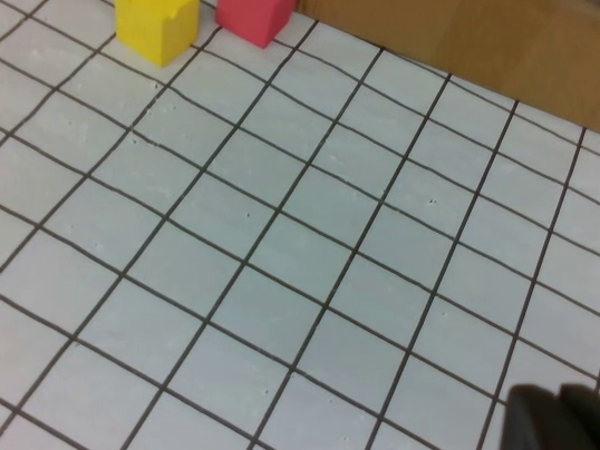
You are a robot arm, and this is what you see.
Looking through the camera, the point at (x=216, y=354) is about 12.4 inches away.
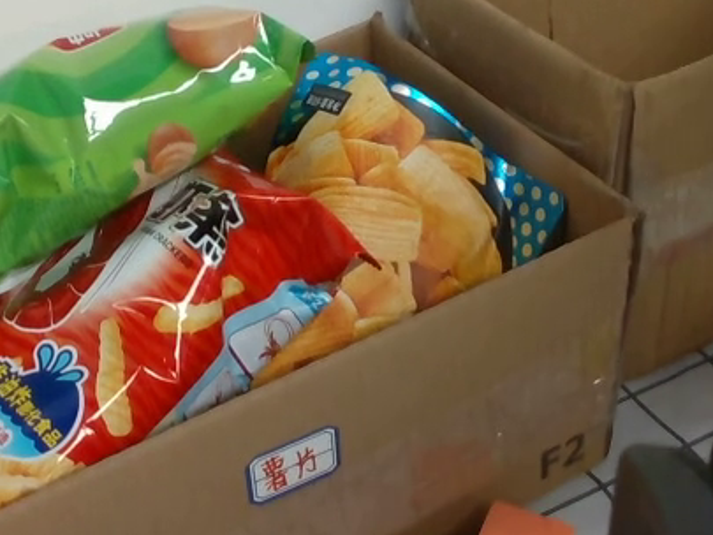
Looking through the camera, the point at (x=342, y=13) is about 22.4 inches away.
